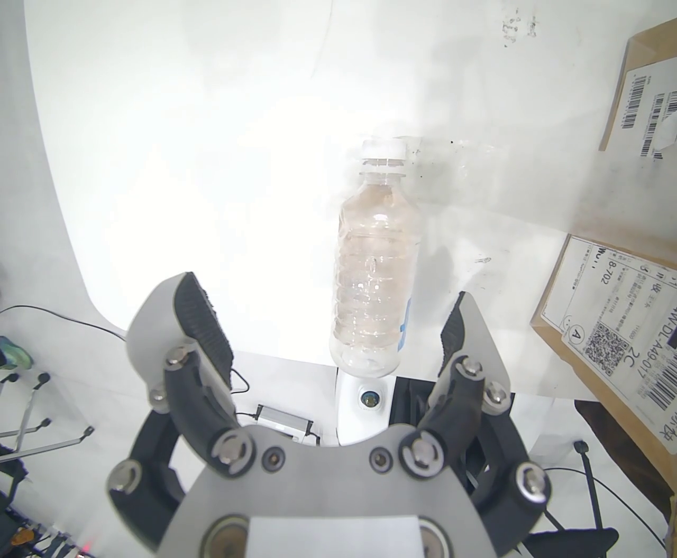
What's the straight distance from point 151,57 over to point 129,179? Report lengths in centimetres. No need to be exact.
About 11 centimetres.
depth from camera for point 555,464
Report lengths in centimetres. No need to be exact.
About 117 centimetres.
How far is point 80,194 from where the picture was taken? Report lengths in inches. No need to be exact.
About 10 inches.
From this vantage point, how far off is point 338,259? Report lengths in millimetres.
About 199 millimetres.
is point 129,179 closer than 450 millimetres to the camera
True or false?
True.
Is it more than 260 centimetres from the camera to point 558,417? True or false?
False.
